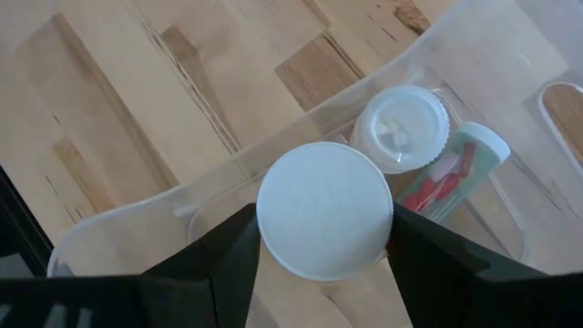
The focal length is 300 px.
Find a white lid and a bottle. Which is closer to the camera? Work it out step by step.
White lid: pixel (324, 200), depth ~ 9.4 cm
Bottle: pixel (476, 150), depth ~ 14.3 cm
Comparison: 9.4 < 14.3
Closer: white lid
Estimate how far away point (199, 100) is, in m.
0.180
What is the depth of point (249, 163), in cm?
17.6
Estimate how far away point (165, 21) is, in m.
0.183
